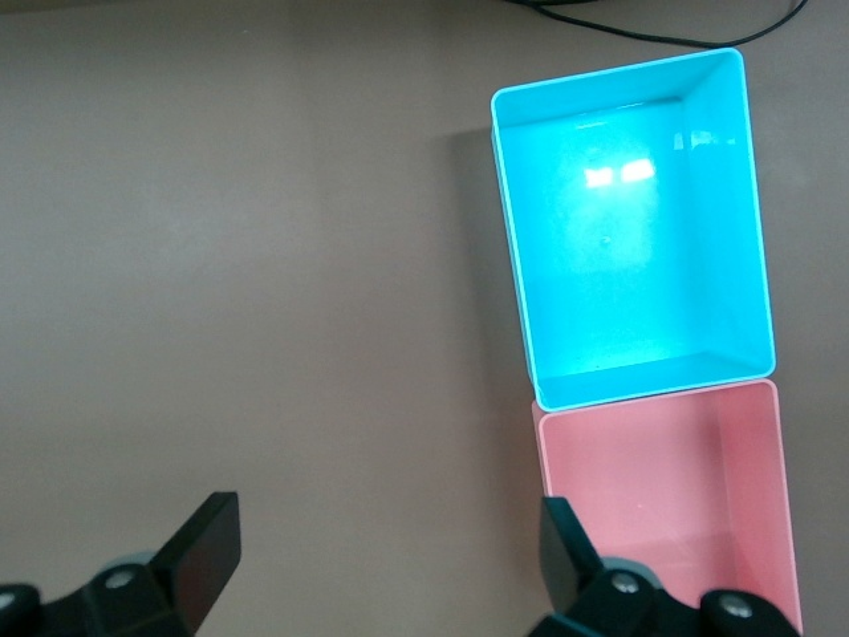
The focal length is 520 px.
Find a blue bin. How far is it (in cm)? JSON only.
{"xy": [626, 165], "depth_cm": 59.3}
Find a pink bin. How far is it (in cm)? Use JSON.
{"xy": [673, 481], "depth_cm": 62.0}
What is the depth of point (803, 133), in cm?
58.2
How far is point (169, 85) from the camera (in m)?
0.597
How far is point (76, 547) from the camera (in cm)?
64.7
